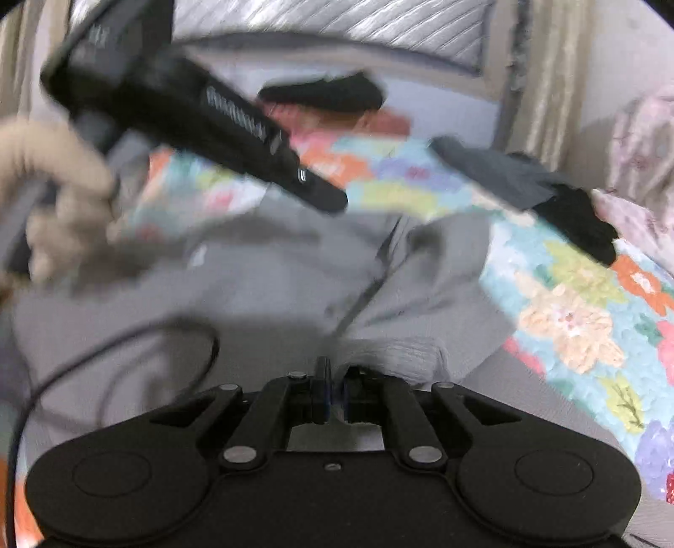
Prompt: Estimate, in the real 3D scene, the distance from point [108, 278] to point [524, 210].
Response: approx. 56.1 cm

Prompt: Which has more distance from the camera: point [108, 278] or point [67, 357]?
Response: point [108, 278]

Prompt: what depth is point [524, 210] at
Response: approx. 42.5 cm

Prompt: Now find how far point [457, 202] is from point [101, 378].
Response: approx. 46.7 cm

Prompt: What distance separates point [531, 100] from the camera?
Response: approx. 79.8 cm

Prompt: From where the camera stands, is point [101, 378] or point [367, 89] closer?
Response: point [101, 378]

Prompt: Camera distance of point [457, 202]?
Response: approx. 42.5 cm

